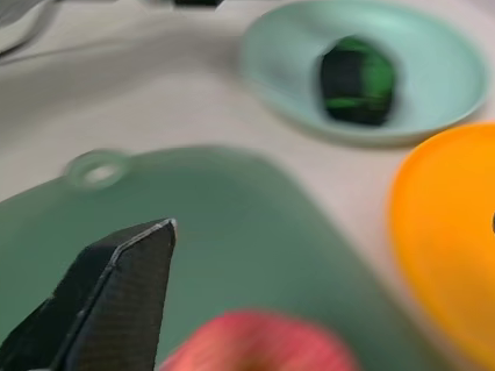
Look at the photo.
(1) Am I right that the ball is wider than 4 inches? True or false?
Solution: False.
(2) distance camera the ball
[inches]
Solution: Roughly 12 inches from the viewpoint.
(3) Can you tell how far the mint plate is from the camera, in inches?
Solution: 15 inches, roughly.
